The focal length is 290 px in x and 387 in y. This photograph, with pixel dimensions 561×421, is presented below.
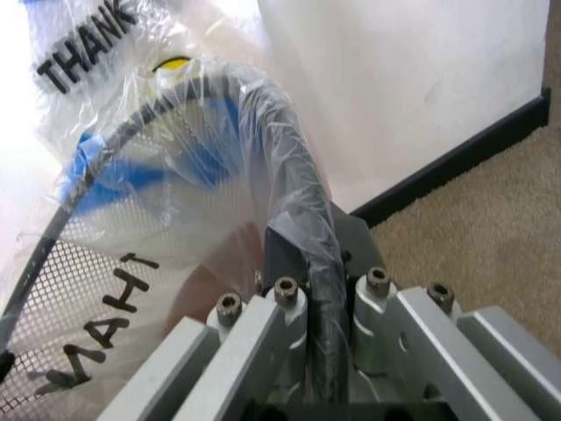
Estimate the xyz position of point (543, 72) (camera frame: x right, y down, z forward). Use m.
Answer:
(0.432, -0.170, 0.459)

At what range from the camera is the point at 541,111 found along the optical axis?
488 millimetres

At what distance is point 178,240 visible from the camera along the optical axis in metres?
0.21

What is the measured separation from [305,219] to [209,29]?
251mm

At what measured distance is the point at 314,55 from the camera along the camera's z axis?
39.9cm

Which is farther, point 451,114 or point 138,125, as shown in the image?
point 451,114

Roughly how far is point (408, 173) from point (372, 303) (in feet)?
1.62

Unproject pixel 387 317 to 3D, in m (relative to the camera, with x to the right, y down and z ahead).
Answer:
(0.031, 0.023, 0.081)

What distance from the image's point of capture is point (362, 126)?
1.520 ft

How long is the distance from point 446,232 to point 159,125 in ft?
1.62

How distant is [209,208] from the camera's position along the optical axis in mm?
198

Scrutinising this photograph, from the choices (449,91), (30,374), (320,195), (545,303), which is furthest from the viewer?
(449,91)

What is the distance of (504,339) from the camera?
6.7cm

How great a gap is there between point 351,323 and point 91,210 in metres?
0.18

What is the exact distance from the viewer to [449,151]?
0.51m

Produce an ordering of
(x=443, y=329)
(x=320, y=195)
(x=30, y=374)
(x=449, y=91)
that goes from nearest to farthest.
(x=443, y=329) → (x=320, y=195) → (x=30, y=374) → (x=449, y=91)

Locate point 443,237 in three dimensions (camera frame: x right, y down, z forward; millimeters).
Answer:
(289, 33, 494)

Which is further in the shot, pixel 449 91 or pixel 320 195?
pixel 449 91

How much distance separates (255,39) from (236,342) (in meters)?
0.26

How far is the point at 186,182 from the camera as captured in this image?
0.19m

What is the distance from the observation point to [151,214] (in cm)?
20.1

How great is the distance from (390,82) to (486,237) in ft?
0.81
